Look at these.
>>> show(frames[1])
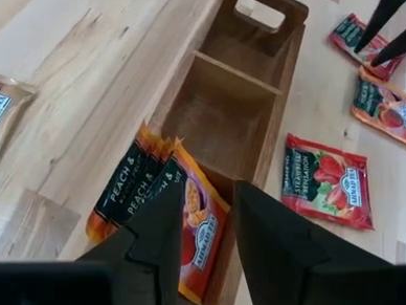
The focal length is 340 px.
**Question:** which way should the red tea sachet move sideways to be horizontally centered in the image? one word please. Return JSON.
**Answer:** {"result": "left"}

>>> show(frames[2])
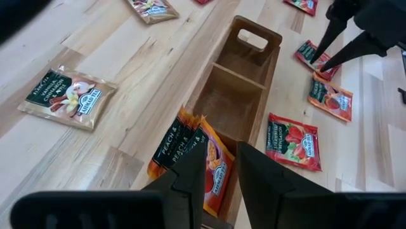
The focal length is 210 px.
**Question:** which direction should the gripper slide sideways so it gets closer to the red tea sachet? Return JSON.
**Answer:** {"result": "right"}

